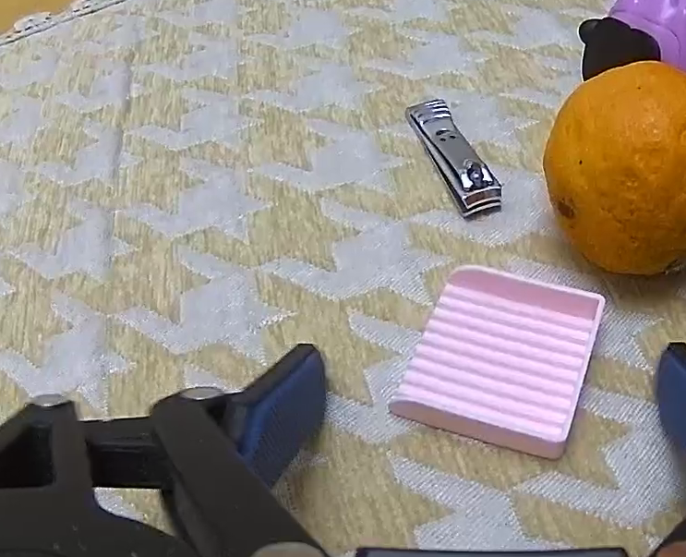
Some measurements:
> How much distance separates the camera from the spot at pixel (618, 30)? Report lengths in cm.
19.4 centimetres
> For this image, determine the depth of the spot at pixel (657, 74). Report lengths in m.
0.152 metres
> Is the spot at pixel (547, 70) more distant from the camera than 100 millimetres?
yes
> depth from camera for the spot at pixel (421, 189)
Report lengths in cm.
21.1 centimetres
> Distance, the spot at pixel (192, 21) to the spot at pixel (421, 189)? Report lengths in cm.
16.1 centimetres
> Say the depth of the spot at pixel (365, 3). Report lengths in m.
0.291 metres
